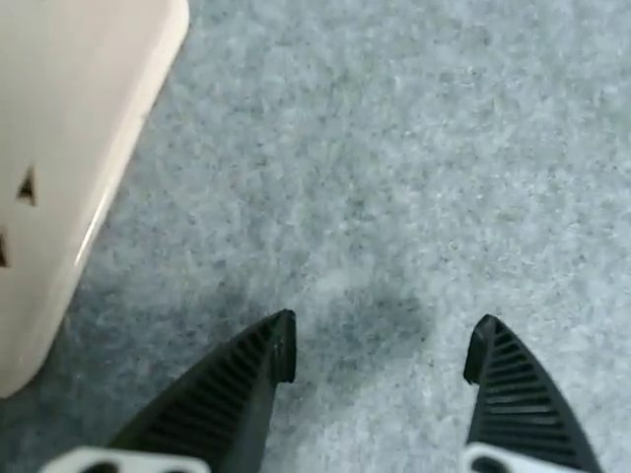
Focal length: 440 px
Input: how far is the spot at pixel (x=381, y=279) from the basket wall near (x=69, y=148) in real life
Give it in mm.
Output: 92
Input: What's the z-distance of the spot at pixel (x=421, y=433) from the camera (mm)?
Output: 131
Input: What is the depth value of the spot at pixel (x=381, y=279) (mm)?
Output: 136
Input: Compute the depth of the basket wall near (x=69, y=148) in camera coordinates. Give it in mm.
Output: 113
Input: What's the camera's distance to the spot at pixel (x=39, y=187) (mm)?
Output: 108
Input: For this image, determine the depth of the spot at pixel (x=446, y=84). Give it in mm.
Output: 147
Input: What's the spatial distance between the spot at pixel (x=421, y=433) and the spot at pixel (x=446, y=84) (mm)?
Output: 110
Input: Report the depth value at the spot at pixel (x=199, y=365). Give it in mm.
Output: 97
